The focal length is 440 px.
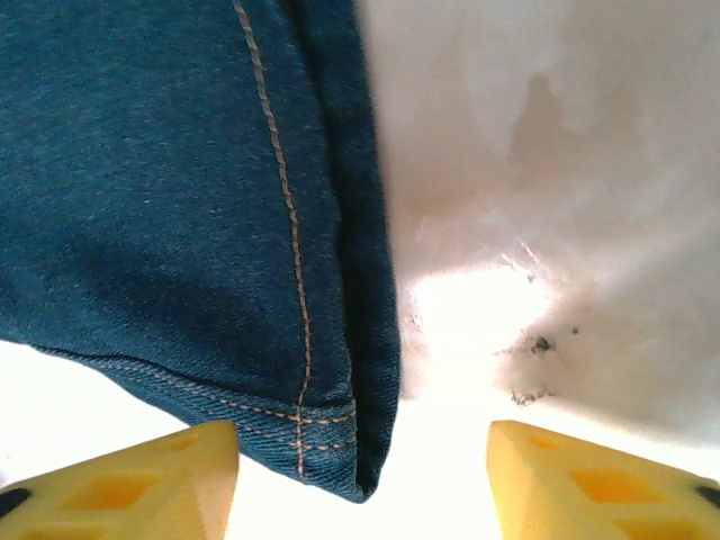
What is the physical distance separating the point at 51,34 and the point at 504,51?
4.22 inches

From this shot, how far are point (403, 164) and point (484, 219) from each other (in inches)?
0.76

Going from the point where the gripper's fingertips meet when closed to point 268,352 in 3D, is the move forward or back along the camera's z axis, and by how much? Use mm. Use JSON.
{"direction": "forward", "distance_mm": 23}

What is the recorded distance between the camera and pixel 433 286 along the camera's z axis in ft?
0.322

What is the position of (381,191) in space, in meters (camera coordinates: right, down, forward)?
(0.005, -0.017, 0.093)

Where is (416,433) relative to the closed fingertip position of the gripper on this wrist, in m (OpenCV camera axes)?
(0.015, 0.009, 0.029)

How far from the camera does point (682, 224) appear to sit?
0.237 ft

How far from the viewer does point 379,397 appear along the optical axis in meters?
0.113

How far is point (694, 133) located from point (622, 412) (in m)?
0.057

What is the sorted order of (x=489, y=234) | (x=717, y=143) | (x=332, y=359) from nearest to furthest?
(x=717, y=143) < (x=489, y=234) < (x=332, y=359)

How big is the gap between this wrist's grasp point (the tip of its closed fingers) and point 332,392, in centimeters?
2.1

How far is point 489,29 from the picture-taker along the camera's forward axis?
0.071 meters

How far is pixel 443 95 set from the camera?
0.259ft

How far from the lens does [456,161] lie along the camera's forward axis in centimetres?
8.3

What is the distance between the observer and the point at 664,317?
3.15 inches

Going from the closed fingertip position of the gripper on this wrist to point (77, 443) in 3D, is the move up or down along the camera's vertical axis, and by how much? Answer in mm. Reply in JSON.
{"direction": "down", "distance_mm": 60}

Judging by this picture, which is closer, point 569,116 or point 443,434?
point 569,116

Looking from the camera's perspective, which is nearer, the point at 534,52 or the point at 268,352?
the point at 534,52

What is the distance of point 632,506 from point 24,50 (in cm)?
16.0

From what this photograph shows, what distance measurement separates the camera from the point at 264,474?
169 mm

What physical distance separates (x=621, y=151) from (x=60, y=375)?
24.5 centimetres

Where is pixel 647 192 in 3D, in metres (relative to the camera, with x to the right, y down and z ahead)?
(0.047, -0.014, 0.072)

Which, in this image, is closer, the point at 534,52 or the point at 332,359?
the point at 534,52

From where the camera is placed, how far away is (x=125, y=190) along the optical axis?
0.385ft

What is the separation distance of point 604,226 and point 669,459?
0.180ft

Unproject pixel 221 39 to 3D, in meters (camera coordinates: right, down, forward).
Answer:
(-0.028, -0.048, 0.090)

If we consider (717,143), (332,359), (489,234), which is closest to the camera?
(717,143)
